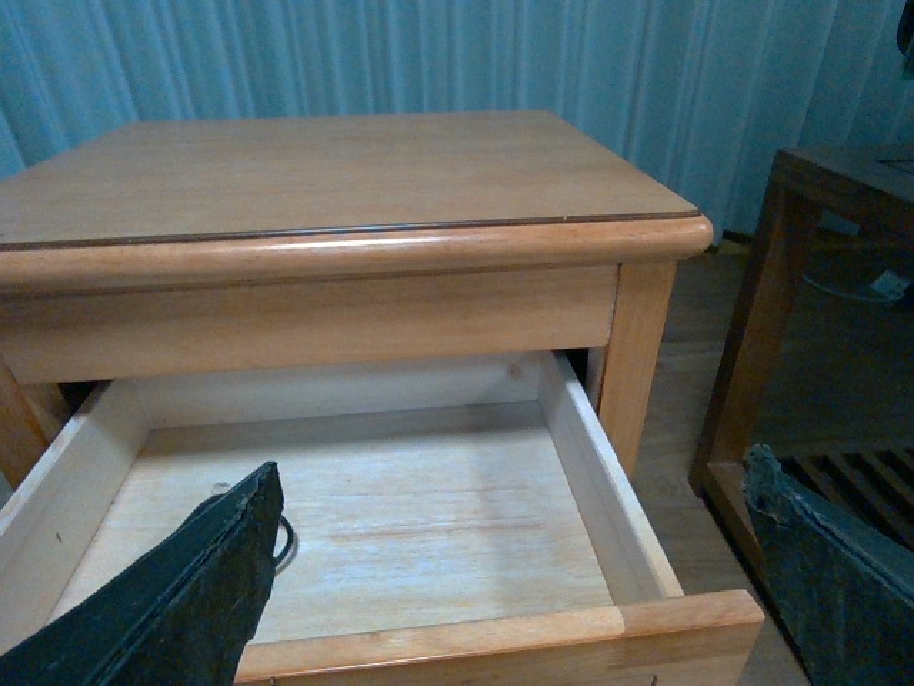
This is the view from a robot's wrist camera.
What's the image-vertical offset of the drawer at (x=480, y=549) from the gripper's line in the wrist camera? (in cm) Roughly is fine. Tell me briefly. About 23 cm down.
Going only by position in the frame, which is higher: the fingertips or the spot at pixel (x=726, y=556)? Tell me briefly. The fingertips are higher in the frame.
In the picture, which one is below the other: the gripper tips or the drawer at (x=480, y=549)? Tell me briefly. In the picture, the drawer at (x=480, y=549) is below the gripper tips.
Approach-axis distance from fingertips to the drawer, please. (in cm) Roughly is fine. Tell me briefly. 18 cm along the approach axis.
